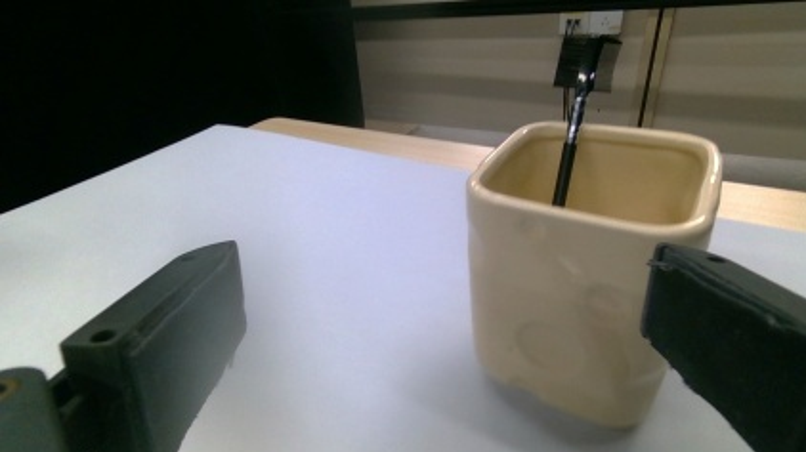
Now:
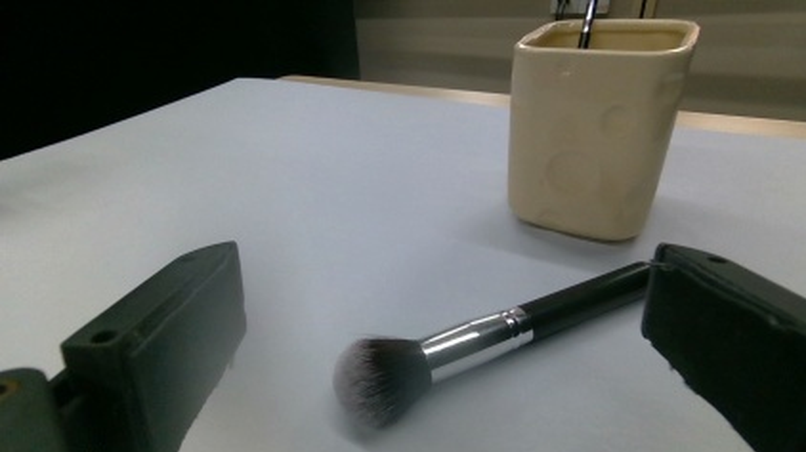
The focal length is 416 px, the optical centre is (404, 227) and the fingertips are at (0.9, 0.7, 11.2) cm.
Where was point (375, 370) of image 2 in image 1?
out of view
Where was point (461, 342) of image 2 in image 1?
out of view
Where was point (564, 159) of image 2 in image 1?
[537, 330]
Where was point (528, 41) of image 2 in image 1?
[487, 173]
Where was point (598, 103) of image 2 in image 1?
[576, 277]
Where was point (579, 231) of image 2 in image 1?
[562, 408]
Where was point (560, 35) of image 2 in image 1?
[539, 140]
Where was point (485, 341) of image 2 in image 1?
out of view
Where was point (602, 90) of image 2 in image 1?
[582, 264]
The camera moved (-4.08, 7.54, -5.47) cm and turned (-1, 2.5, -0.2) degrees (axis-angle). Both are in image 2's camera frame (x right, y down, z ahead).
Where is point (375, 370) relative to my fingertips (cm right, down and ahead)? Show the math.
In image 1: out of view, so can't triangulate
Depth by eye ≈ 16.1 cm
Right of the camera = (x − centre x) × depth / focal length = (375 − 404) × 16.1 / 416 = -1.1 cm
Down from the camera = (y − centre y) × depth / focal length = (370 − 227) × 16.1 / 416 = 5.5 cm
From the fingertips = (right, down, depth) − fingertips = (-1.1, 5.5, 16.1) − (0.9, 0.7, 11.2) = (-2.0, 4.8, 4.9) cm
Between the fingers? no
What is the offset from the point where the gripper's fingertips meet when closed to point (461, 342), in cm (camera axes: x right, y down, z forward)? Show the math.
In image 1: out of view, so can't triangulate
Depth by eye ≈ 17.7 cm
Right of the camera = (x − centre x) × depth / focal length = (461 − 404) × 17.7 / 416 = 2.4 cm
Down from the camera = (y − centre y) × depth / focal length = (342 − 227) × 17.7 / 416 = 4.9 cm
From the fingertips = (right, down, depth) − fingertips = (2.4, 4.9, 17.7) − (0.9, 0.7, 11.2) = (1.5, 4.2, 6.5) cm
Between the fingers? no
